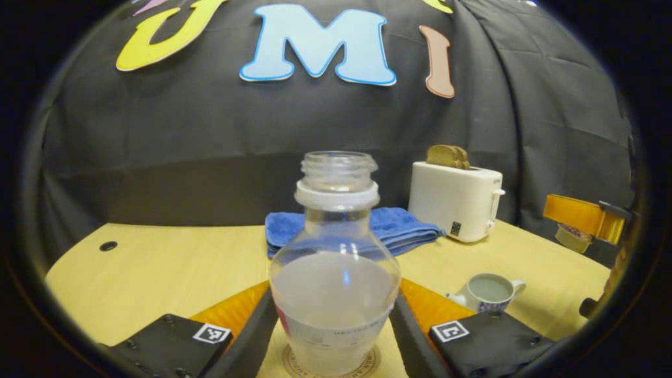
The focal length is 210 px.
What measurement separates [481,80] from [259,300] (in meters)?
0.94

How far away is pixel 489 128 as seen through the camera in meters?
0.58

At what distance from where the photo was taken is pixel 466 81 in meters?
0.55

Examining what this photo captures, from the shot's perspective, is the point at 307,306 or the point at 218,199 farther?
the point at 218,199

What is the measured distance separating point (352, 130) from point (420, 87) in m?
0.27

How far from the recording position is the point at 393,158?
1.682 ft

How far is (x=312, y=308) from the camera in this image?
0.268 feet

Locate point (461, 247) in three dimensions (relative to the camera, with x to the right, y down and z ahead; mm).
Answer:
(273, 143, 375)

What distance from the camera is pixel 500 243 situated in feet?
1.22

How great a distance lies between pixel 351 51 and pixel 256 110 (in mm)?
291

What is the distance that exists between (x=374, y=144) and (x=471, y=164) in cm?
39.2

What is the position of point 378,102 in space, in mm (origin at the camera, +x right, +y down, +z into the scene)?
(107, -242, 466)

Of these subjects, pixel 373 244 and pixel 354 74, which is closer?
pixel 373 244

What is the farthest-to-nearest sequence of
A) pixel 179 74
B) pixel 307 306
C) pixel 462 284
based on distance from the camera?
pixel 179 74 > pixel 462 284 > pixel 307 306

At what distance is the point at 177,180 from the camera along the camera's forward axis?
376 millimetres

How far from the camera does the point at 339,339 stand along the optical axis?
84mm

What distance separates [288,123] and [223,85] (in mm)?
188

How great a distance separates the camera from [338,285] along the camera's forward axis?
83mm

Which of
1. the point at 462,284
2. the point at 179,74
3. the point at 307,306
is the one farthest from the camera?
the point at 179,74

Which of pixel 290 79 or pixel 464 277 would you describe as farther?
pixel 290 79

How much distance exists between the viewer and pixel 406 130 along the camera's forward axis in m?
0.51

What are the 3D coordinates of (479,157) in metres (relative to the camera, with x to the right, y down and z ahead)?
(0.506, -0.126, 0.597)

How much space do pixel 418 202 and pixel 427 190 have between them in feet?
0.17
